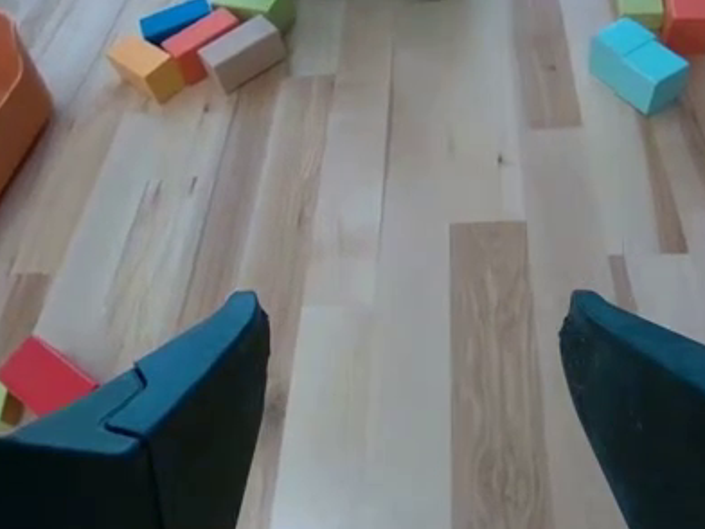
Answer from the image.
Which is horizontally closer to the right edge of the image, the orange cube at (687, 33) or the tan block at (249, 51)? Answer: The orange cube.
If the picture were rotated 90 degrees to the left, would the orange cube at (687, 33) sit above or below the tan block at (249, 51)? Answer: Above.
